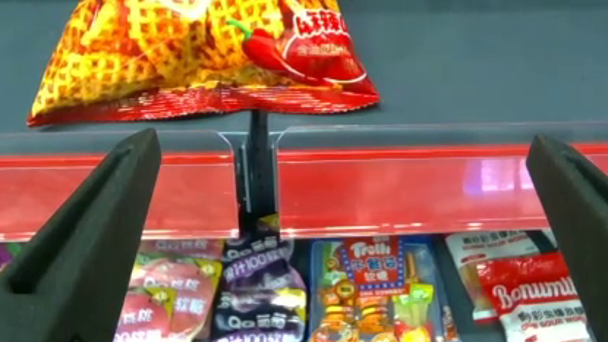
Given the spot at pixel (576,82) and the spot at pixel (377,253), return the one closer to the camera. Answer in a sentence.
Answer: Of the spot at pixel (377,253) and the spot at pixel (576,82), the one nearer the lens is the spot at pixel (576,82).
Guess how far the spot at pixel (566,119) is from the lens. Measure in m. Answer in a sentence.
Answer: The distance from the camera to the spot at pixel (566,119) is 0.217 m.
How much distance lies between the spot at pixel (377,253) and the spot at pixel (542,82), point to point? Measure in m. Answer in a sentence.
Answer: The spot at pixel (377,253) and the spot at pixel (542,82) sit about 0.371 m from each other.
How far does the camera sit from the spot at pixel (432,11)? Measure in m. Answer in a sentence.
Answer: From where the picture was taken, the spot at pixel (432,11) is about 0.290 m away.
